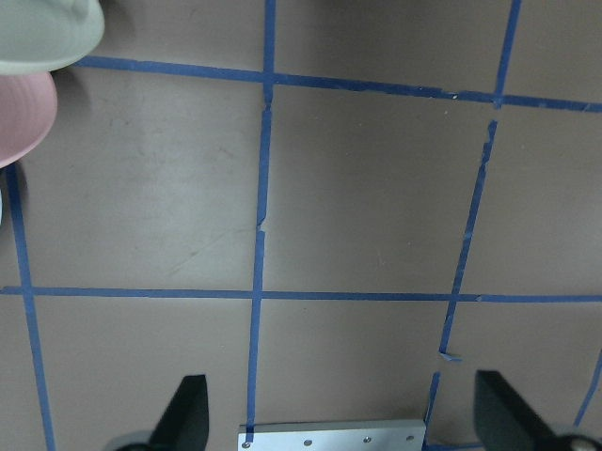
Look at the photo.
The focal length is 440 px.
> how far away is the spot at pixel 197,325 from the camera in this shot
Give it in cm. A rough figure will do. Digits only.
50
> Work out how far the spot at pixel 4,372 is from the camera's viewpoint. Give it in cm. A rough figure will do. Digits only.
49
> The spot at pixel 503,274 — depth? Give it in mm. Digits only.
533
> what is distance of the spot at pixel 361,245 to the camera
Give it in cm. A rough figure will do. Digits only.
49
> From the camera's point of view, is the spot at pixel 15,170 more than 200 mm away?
yes
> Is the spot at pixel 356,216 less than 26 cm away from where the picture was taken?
no
